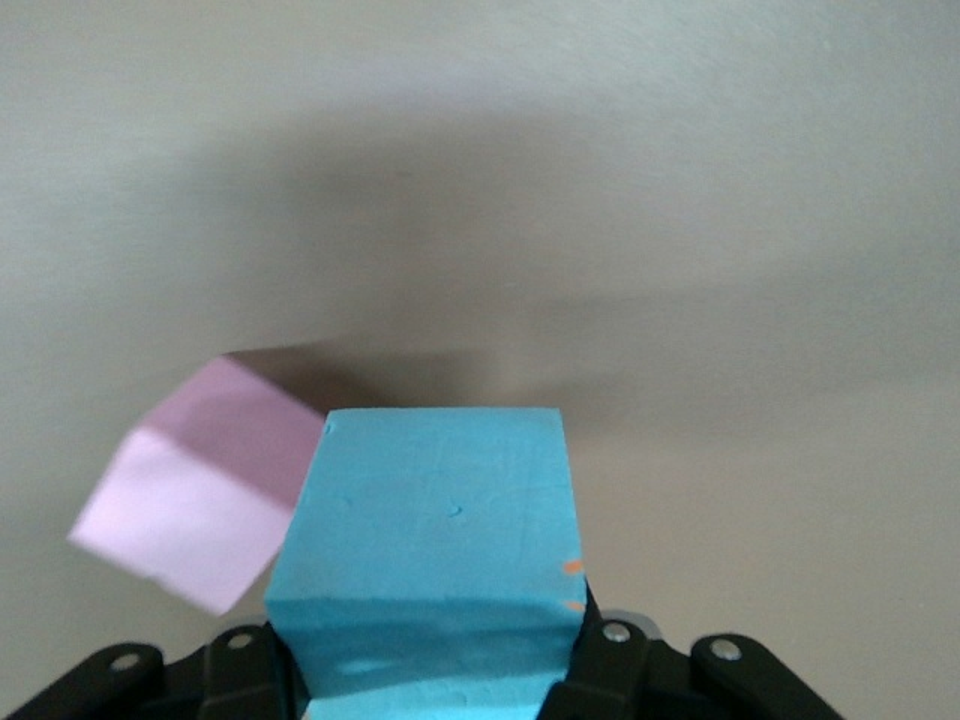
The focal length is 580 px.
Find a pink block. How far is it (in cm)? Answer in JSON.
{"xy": [201, 479], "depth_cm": 19.3}
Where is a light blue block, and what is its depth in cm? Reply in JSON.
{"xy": [429, 563], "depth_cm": 11.7}
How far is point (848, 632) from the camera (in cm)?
28.3
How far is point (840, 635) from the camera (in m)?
0.284
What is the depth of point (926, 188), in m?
0.196
